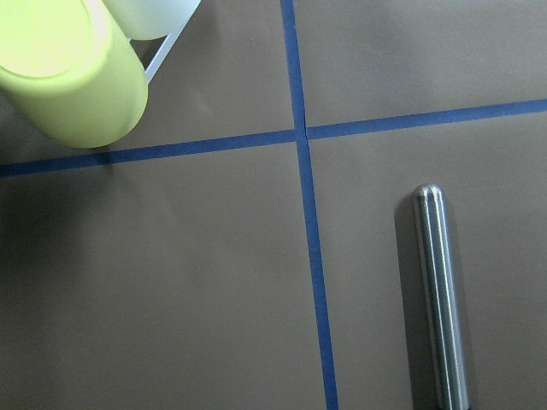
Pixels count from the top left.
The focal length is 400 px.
Are the camera and point (x=487, y=108) separated by more than 70 cm?
A: No
B: Yes
=> A: No
depth from camera for point (x=254, y=250)
A: 20.6 cm
B: 32.3 cm
C: 13.2 cm
=> B: 32.3 cm
Measure point (x=487, y=108) to point (x=357, y=70), straight line.
A: 32.1 cm
B: 10.7 cm
C: 55.6 cm
D: 18.5 cm
=> B: 10.7 cm
How far back from the lens is point (x=427, y=328)?
A: 150.6 cm
B: 69.4 cm
C: 326.5 cm
D: 32.0 cm
=> D: 32.0 cm
Could you estimate how far point (x=357, y=70) is from the camera?
A: 91.6 cm
B: 31.4 cm
C: 53.6 cm
D: 156.5 cm
=> B: 31.4 cm
